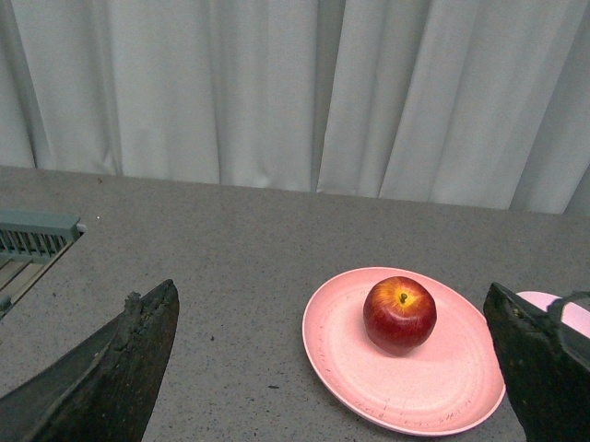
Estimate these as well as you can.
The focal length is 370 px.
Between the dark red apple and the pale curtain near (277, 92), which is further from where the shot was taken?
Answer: The pale curtain
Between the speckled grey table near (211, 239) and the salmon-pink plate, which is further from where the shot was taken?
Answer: The speckled grey table
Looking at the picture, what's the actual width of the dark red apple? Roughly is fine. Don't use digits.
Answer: Seventy-eight millimetres
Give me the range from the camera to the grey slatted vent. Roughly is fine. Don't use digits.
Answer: Six hundred six millimetres
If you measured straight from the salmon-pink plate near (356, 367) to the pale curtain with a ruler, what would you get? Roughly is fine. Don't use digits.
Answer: Four hundred seventy-three millimetres
